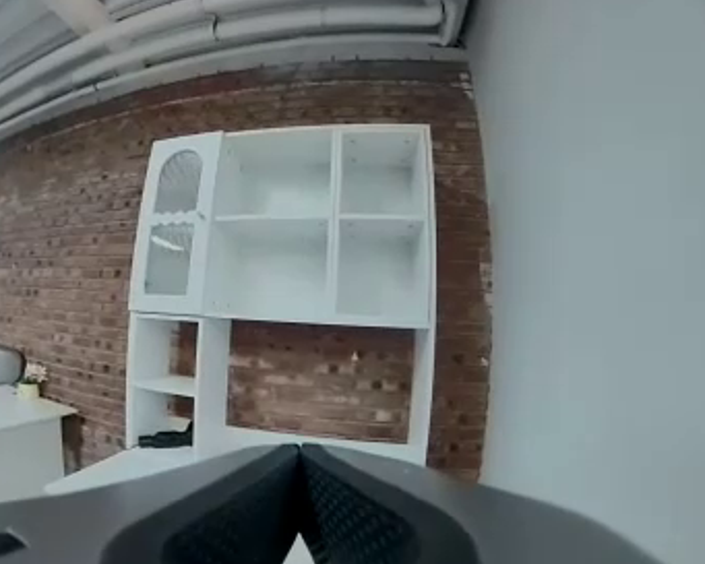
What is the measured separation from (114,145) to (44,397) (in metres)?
1.464

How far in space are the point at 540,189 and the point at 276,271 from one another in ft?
3.030

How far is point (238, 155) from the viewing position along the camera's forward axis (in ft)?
3.567

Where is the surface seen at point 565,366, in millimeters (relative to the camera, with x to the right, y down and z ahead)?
(538, 205, 702)

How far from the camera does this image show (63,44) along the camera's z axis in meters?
1.127

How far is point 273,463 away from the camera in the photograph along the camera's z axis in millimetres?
91

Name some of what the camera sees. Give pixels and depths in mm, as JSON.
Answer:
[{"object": "hutch", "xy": [292, 248], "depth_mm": 1148}]

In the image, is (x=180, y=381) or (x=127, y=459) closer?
(x=127, y=459)

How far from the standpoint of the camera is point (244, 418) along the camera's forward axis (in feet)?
3.751

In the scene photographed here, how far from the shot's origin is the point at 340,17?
1.085 metres

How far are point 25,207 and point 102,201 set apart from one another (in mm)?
733

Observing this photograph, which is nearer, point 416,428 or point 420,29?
point 416,428

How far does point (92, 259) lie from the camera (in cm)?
124.8

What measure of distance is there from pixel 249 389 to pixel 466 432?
0.883 m

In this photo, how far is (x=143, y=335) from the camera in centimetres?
95.1

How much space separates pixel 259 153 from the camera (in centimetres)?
108.8

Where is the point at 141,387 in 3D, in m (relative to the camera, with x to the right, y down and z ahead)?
(-0.707, 0.360, 0.871)

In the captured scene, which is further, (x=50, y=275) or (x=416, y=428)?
(x=50, y=275)
